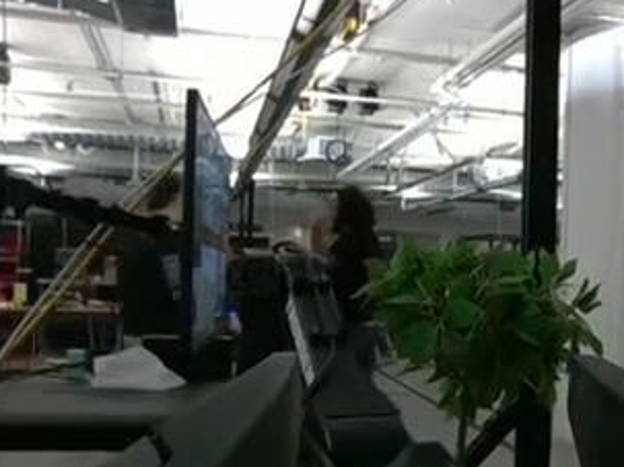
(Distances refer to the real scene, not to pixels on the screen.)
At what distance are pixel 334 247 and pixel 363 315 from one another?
6.4 centimetres

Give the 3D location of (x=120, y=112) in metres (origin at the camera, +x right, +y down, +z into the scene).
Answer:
(-1.362, -0.867, 5.000)

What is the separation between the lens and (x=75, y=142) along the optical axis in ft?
16.576

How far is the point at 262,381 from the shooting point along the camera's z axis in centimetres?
9.3

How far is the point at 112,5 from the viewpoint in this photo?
376.0 centimetres

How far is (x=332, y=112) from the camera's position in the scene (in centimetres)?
502.8

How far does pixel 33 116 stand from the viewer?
497.2 centimetres

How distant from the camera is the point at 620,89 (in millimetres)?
3526

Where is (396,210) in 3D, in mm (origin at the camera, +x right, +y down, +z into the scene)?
(642, -165, 4988)

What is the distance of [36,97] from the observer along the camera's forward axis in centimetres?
497.8

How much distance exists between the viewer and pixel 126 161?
503.8 cm

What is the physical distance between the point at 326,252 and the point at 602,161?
11.337ft

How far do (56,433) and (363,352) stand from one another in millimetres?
726

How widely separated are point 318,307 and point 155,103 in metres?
4.735

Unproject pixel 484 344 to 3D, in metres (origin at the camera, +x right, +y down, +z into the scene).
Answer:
(0.166, 0.106, 0.620)

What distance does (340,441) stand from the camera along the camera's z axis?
428mm
